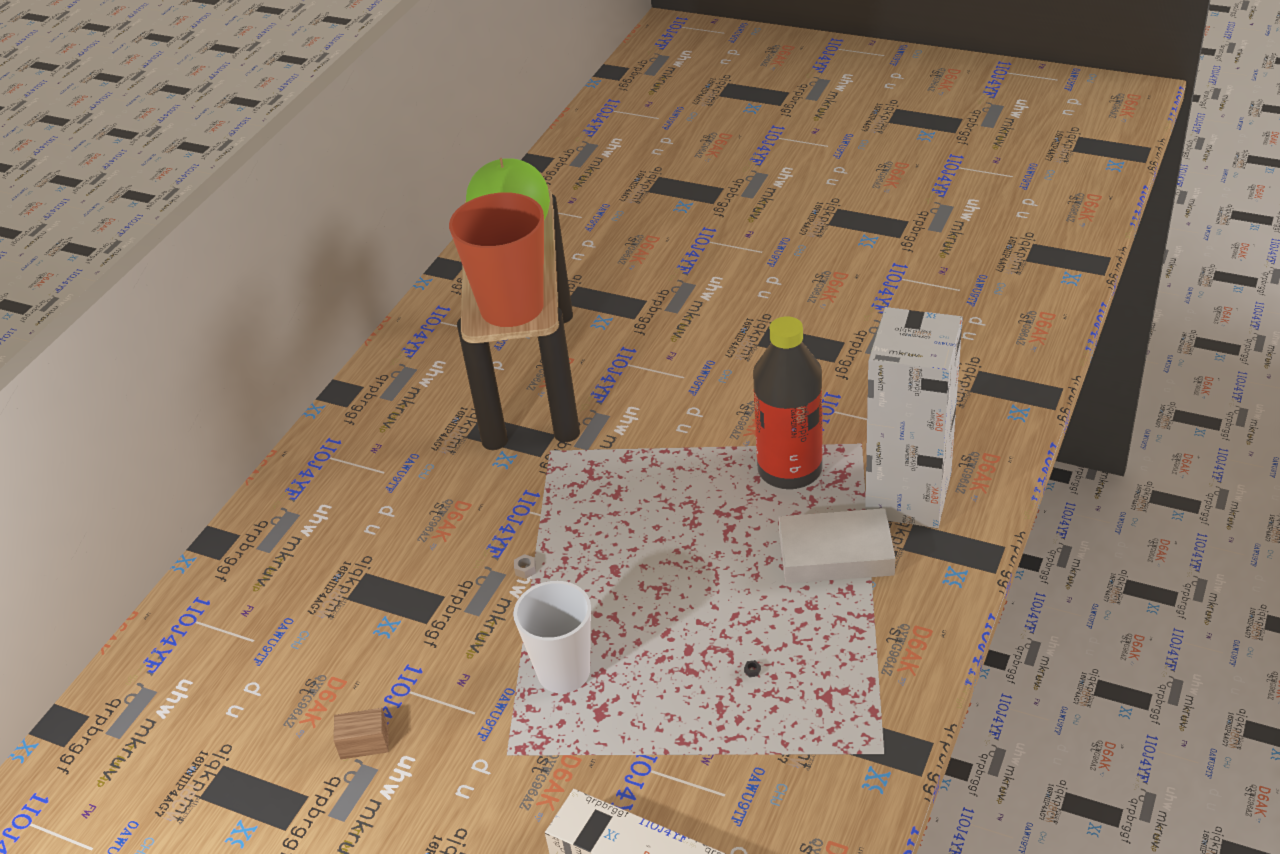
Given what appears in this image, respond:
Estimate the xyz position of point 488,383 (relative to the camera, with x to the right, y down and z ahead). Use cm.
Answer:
(-14.9, -4.3, 152.1)

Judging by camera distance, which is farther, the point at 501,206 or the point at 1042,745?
the point at 1042,745

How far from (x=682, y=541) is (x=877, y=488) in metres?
0.190

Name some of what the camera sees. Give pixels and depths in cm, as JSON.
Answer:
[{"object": "bottle", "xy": [788, 409], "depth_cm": 143.1}, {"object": "box", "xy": [912, 414], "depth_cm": 136.0}]

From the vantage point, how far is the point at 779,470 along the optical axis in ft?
4.880

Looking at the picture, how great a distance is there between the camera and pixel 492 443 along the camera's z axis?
1.573 meters

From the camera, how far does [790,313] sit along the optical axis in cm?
170.1

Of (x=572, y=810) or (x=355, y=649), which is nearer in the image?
(x=572, y=810)

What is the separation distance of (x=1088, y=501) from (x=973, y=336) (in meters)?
0.878

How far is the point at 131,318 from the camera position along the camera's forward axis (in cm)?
136.4

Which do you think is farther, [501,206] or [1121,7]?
[1121,7]

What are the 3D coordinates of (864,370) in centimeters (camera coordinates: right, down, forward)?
(23.5, -5.9, 162.1)

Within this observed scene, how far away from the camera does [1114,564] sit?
232.5 centimetres

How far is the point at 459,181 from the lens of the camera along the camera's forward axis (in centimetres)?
184.3

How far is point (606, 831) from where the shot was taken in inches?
47.08

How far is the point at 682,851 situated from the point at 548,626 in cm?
25.6

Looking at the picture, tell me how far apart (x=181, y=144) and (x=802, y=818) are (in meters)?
2.670

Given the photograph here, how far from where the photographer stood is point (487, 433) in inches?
61.57
